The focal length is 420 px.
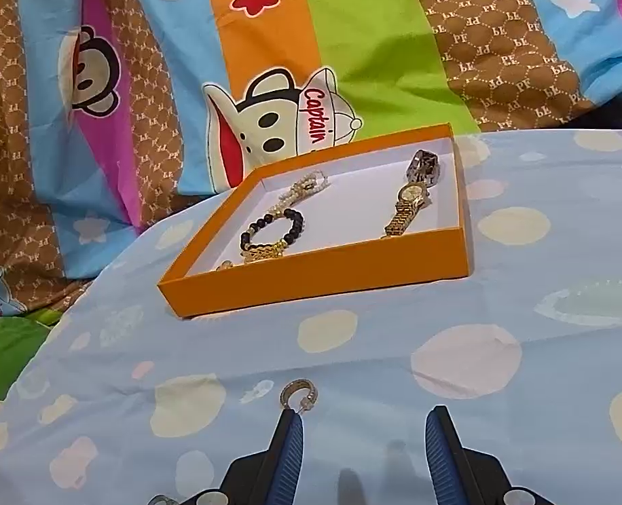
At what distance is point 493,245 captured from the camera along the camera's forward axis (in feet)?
0.765

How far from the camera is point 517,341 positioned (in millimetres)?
168

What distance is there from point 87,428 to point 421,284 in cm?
23.5

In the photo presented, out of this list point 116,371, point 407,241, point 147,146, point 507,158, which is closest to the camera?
point 407,241

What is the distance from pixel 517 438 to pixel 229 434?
132 mm

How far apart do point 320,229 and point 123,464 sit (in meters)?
0.224

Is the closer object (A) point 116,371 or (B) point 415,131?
(A) point 116,371

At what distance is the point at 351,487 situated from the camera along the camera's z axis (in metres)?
0.141

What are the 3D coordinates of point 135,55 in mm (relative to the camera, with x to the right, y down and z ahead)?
(-316, -358, 645)

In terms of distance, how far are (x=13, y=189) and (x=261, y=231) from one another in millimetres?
495

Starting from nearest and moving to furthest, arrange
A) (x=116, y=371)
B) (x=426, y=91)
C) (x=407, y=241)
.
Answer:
(x=407, y=241) < (x=116, y=371) < (x=426, y=91)

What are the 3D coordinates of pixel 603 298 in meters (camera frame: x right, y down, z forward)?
(0.139, 0.017, 0.166)

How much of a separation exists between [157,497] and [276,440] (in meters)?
0.119

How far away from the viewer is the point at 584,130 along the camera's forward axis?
33.1cm

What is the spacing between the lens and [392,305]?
0.729ft

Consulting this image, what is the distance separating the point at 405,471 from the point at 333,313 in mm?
110

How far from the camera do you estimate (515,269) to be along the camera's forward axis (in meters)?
0.208

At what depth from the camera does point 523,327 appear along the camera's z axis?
17.3 centimetres

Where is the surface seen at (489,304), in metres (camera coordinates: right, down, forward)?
(0.088, 0.024, 0.195)

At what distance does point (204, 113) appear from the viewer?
0.581 m

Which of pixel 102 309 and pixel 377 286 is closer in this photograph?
pixel 377 286

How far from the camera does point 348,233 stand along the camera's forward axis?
1.032 feet

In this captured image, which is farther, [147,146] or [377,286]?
[147,146]
